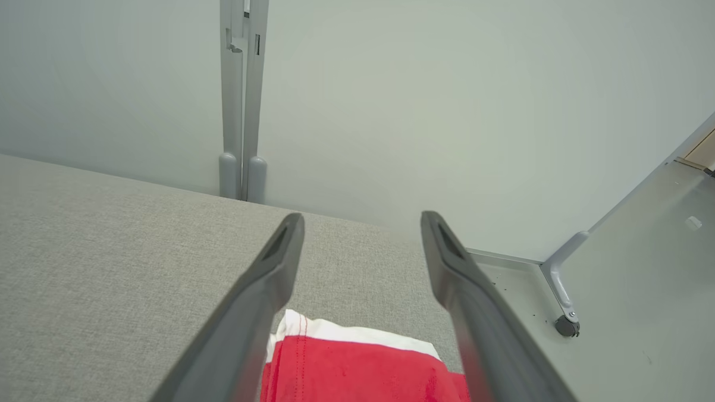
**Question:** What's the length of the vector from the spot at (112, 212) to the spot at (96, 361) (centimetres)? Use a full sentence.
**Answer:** The straight-line distance between the spot at (112, 212) and the spot at (96, 361) is 17.6 centimetres.

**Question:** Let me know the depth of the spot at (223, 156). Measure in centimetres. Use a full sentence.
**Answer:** From where the picture was taken, the spot at (223, 156) is about 66.1 centimetres away.

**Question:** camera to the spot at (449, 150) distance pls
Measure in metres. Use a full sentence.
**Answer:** The spot at (449, 150) has a depth from the camera of 0.694 metres.

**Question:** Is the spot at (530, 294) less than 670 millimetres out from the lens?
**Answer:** No.

